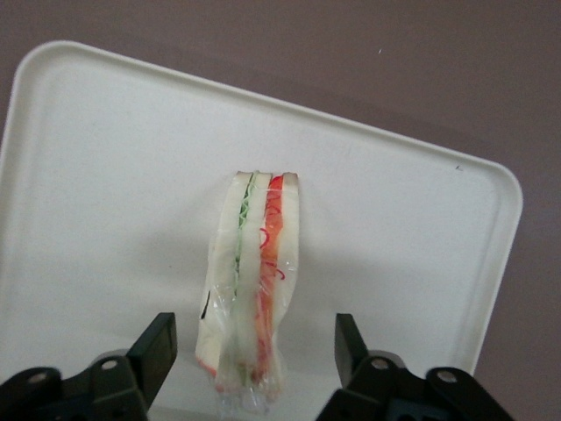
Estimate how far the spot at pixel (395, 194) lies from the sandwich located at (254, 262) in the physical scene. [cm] 13.3 centimetres
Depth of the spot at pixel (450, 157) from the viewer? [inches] 10.4 inches
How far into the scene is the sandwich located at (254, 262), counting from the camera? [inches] 7.6 inches
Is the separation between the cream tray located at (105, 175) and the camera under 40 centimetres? yes
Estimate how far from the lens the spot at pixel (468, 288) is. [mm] 279 millimetres
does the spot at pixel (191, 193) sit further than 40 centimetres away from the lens no
